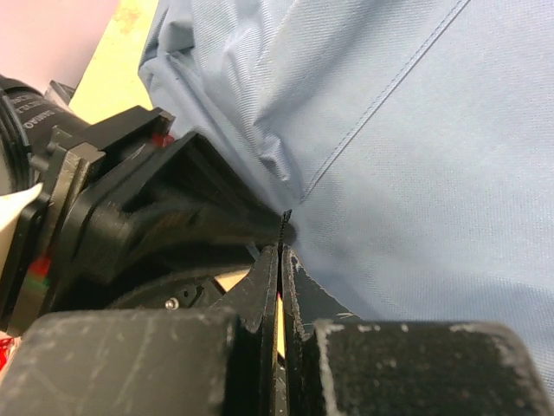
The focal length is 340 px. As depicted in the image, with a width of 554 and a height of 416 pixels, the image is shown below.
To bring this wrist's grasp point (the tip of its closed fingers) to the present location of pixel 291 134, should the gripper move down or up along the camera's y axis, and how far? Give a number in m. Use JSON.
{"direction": "up", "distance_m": 0.061}

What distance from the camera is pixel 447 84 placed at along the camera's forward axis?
0.504ft

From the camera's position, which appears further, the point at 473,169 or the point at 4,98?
the point at 473,169

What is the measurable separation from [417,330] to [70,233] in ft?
0.311

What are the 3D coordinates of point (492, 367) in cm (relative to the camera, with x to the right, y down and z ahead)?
(1.9, 1.4, 3.0)

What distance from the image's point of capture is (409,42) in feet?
0.517

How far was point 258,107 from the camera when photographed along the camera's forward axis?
0.174 meters

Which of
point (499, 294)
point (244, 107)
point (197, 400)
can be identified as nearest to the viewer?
point (197, 400)

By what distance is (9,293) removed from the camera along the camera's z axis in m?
0.104

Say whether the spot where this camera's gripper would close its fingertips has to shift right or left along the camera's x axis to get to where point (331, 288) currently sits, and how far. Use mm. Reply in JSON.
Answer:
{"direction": "right", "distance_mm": 27}

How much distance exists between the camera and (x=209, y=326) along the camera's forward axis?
0.033 meters

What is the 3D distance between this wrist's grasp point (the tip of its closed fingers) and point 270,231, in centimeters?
3.2

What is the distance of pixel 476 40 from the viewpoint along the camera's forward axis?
5.82 inches

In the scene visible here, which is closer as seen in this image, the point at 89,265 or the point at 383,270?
the point at 89,265

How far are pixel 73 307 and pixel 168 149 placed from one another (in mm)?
72

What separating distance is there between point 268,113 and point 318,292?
0.368ft

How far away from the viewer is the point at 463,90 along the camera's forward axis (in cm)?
15.1

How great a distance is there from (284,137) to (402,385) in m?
0.168

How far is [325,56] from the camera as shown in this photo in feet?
0.539

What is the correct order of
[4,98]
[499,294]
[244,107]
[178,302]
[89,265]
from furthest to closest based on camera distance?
[178,302], [244,107], [499,294], [4,98], [89,265]

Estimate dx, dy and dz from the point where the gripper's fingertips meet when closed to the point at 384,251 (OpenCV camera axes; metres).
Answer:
(0.051, 0.001, 0.017)

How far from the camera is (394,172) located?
0.539ft

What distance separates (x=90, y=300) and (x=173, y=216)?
0.047m

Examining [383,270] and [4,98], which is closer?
[4,98]

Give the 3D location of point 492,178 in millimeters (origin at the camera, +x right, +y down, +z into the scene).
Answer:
(91, -15, 147)

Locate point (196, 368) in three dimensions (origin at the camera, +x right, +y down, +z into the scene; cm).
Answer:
(-0.8, 1.4, 3.0)

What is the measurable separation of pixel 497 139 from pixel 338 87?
7.7 cm
